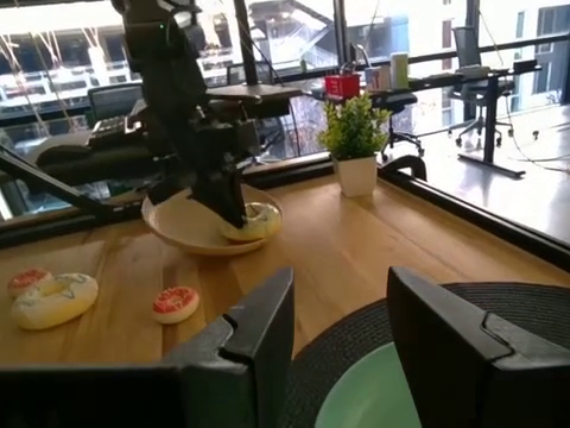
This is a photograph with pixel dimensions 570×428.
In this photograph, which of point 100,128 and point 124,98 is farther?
point 124,98

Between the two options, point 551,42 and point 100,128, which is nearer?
point 100,128

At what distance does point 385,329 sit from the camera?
345 millimetres

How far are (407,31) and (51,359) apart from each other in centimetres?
393.2

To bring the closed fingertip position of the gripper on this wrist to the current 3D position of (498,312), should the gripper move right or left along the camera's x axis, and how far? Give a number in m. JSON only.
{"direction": "right", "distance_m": 0.180}

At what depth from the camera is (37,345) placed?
16.16 inches

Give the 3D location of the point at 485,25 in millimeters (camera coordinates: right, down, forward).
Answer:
(2067, -1946, 3829)

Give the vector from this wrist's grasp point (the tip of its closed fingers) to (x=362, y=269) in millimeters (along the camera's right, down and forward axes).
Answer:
(75, 47, 345)

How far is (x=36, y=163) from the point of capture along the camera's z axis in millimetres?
930

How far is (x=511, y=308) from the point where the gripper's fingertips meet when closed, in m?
0.314

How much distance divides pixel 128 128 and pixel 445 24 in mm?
3610

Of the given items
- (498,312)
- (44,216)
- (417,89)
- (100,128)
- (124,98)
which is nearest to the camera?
(498,312)

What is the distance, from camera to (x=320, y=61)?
346.3cm

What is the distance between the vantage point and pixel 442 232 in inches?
19.88

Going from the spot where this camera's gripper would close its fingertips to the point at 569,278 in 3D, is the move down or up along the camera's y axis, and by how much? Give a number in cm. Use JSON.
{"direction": "down", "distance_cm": 4.8}

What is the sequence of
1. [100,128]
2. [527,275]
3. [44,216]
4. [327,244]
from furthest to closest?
[100,128] > [44,216] > [327,244] > [527,275]

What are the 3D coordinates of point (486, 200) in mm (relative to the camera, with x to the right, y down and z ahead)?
(1414, -96, 2609)

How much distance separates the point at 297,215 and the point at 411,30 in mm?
3609

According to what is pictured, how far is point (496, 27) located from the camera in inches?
152.49

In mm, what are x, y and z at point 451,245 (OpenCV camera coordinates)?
(211, 40, 472)

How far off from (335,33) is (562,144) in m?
2.333

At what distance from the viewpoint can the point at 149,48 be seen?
1.324 feet

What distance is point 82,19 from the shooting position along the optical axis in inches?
118.37

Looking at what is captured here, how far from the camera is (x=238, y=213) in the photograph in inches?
20.08

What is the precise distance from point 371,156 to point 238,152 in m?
0.252

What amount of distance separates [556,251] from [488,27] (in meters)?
4.371

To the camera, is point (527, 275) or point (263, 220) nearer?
point (527, 275)
